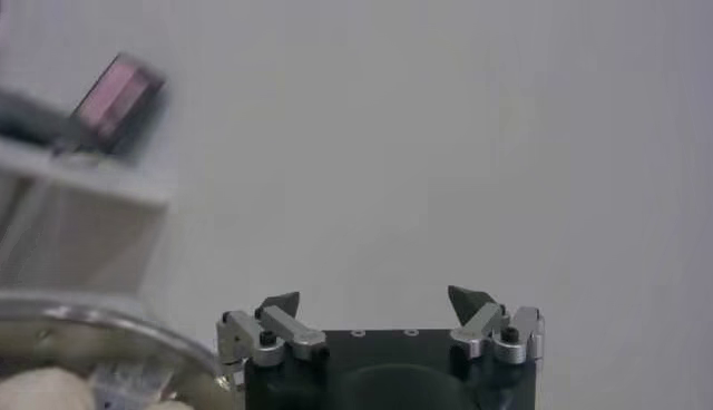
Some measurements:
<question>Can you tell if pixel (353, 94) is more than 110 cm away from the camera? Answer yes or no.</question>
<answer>No</answer>
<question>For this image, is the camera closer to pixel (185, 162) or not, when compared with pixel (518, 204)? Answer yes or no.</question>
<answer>No</answer>
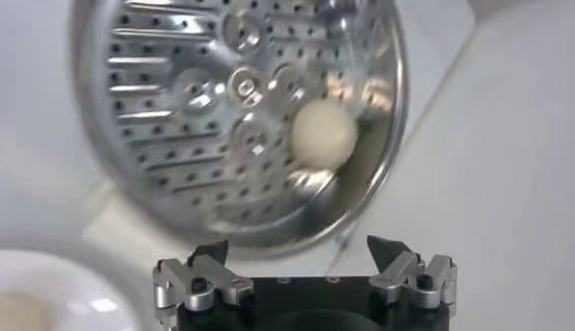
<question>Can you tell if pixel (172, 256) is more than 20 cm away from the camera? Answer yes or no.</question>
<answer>Yes</answer>
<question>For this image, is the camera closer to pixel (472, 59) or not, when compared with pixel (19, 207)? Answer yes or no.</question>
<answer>No</answer>
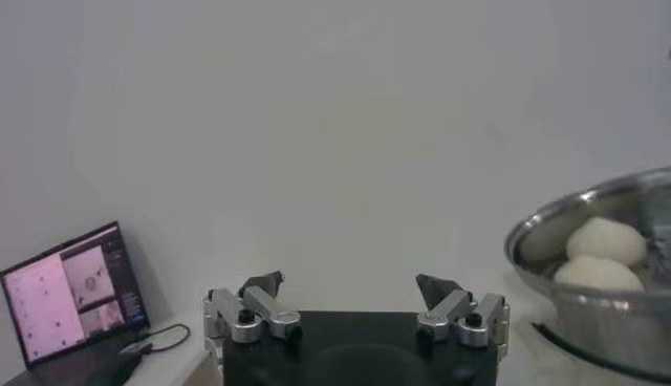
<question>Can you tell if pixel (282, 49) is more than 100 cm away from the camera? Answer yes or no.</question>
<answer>No</answer>
